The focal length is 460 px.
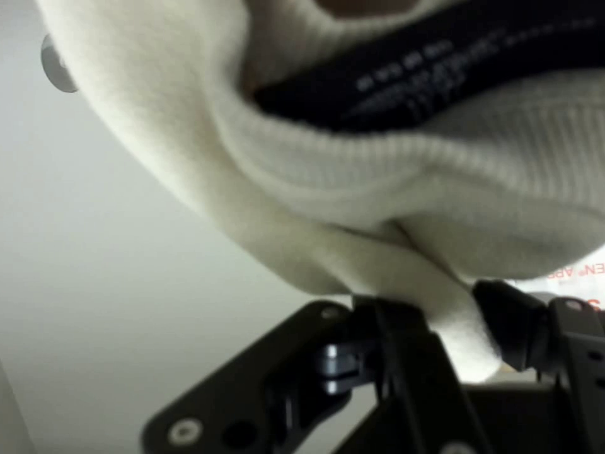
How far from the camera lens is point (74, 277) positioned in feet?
3.06

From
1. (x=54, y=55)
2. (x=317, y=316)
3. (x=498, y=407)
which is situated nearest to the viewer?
(x=498, y=407)

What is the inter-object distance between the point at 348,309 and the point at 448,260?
0.03 meters

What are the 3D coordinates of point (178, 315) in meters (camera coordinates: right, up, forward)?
(-0.224, -0.162, 0.863)

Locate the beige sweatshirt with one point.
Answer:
[387,182]

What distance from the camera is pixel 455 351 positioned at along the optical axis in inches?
4.92

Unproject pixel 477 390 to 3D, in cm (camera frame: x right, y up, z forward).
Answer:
(3.6, -3.4, 9.3)

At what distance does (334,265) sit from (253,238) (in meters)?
0.02

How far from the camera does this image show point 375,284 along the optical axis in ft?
0.41

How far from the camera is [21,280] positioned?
98.1 centimetres

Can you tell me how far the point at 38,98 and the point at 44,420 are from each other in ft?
2.27

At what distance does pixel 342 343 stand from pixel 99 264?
0.88 metres

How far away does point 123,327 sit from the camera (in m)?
0.92

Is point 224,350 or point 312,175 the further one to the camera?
point 224,350

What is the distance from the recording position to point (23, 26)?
0.83 meters

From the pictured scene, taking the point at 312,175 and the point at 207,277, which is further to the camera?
the point at 207,277

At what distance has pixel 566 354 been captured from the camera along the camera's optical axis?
9.3 cm

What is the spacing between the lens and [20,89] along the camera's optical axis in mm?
865
